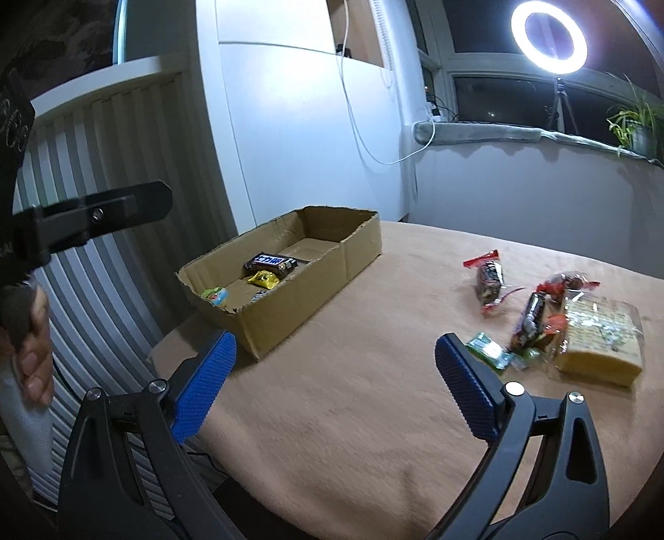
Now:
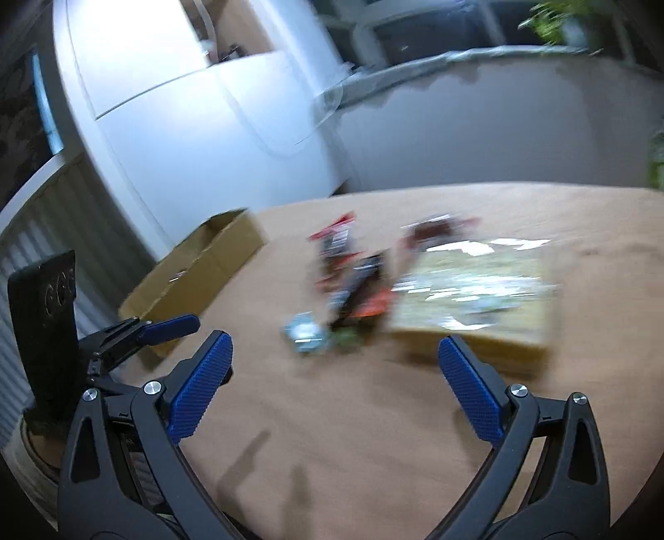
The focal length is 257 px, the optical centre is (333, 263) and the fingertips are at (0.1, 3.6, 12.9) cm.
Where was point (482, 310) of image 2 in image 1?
[613, 342]
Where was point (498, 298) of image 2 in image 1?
[619, 336]
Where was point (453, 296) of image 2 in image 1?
[599, 331]
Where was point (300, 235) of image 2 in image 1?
[424, 257]
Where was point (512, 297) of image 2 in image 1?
[625, 336]
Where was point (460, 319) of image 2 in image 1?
[602, 346]
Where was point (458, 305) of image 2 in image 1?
[602, 337]
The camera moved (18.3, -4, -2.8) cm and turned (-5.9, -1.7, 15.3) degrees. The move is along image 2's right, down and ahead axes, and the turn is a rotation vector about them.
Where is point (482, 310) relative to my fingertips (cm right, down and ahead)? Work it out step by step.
Same point in image 1: (613, 342)
Lens distortion: too large to triangulate
Depth ≈ 13.0 cm
Right of the camera ≈ 8.7 cm
Down from the camera ≈ 2.8 cm
Offset = (right, down, depth) − fingertips = (8.7, 2.8, 13.0) − (0.1, 3.6, 12.9) = (8.6, -0.8, 0.1) cm
Between the fingers? no
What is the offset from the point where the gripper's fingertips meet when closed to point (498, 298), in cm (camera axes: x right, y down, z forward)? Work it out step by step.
Same point in image 1: (619, 336)
Lens distortion: too large to triangulate
Depth ≈ 12.8 cm
Right of the camera ≈ 9.8 cm
Down from the camera ≈ 2.1 cm
Offset = (right, down, depth) − fingertips = (9.8, 2.1, 12.8) − (0.1, 3.6, 12.9) = (9.7, -1.5, -0.1) cm
Between the fingers? no
